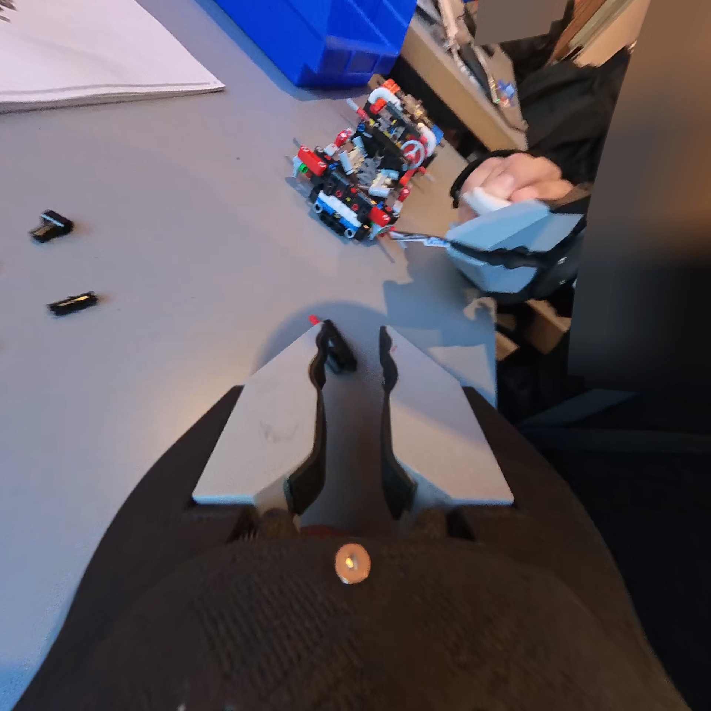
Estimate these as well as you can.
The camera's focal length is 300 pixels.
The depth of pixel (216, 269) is 17.6 cm.
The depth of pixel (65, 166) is 15.3 cm.
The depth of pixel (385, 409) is 8.7 cm.
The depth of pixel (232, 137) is 23.2 cm.
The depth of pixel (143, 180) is 17.5 cm.
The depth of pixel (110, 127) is 17.7 cm.
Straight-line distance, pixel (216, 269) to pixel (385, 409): 14.3 cm.
